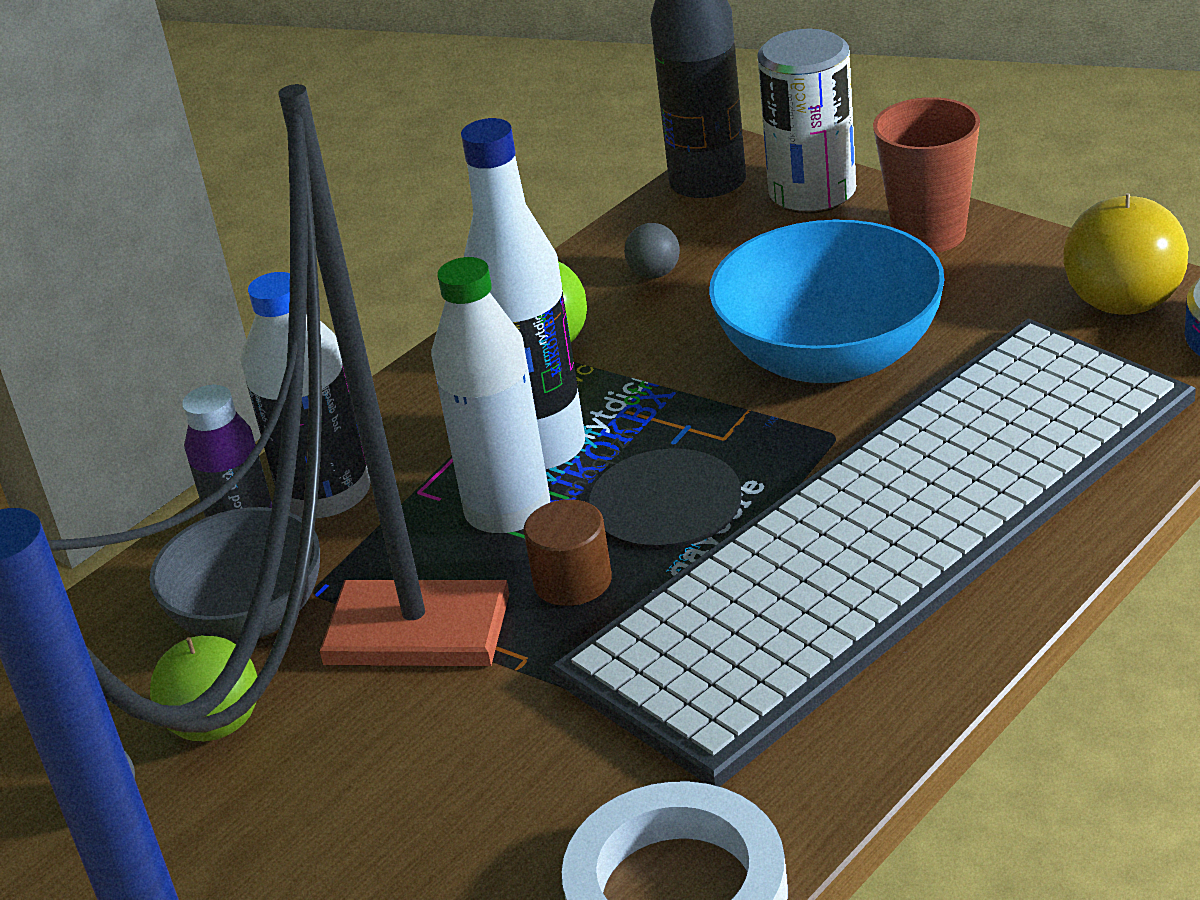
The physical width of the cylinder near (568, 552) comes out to 0.05 m.
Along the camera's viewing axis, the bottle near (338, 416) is 1.29 m out.
